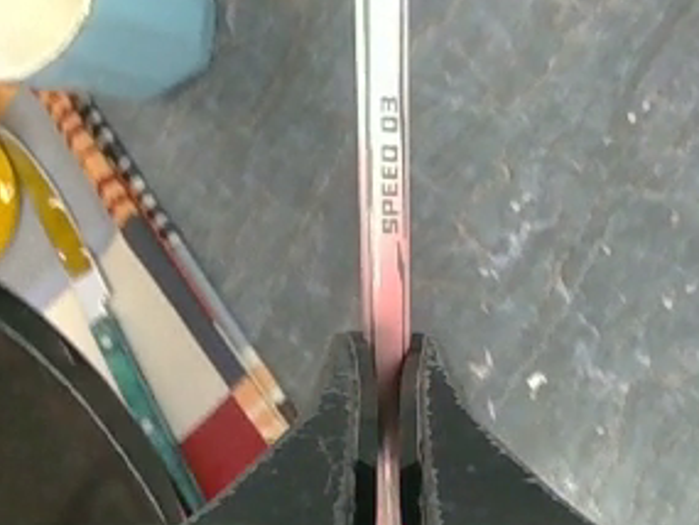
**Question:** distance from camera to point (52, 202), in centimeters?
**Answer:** 49.6 cm

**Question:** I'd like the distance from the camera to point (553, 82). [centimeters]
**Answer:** 40.0 cm

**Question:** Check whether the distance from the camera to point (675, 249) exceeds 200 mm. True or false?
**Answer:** True

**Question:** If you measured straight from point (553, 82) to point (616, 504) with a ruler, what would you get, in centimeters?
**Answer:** 17.8 cm

